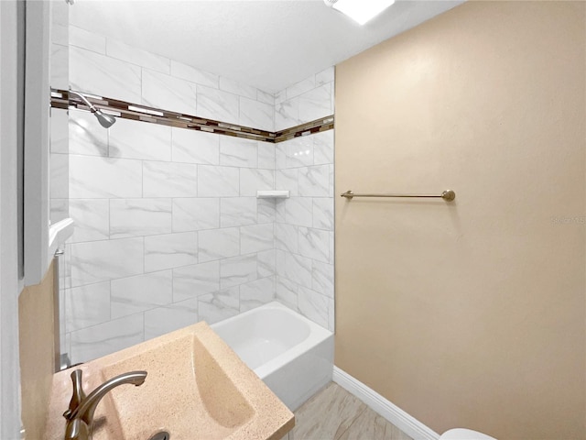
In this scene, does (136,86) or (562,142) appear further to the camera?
(136,86)

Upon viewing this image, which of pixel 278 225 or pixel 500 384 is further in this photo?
pixel 278 225

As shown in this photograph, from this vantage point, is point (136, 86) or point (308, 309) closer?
point (136, 86)

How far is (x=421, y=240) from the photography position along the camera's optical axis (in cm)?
144

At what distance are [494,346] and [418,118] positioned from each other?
126 cm

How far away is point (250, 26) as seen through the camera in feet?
4.72

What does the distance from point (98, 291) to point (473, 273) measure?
2179 mm

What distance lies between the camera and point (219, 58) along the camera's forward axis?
1.75 meters

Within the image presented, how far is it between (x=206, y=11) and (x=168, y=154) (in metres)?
0.91

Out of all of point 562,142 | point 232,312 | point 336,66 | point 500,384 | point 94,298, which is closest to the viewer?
point 562,142

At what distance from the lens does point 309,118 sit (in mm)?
2039

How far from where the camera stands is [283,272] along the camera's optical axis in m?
2.37

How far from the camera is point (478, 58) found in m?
1.21

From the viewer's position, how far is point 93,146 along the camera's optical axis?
58.6 inches

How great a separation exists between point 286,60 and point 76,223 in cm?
174

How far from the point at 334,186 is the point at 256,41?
1.09 m

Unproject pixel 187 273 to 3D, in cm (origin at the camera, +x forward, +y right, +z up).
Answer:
(190, -82, -42)

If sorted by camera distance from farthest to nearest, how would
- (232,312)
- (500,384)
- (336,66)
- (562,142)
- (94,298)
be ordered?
1. (232,312)
2. (336,66)
3. (94,298)
4. (500,384)
5. (562,142)

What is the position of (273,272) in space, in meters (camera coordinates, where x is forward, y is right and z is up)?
(2.45, -0.20, -0.53)

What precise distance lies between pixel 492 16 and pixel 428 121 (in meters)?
0.50

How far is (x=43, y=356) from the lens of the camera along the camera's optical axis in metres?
0.58

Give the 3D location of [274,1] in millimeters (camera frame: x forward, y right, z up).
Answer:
(1258, -97, 1124)

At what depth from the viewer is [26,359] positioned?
0.39 m
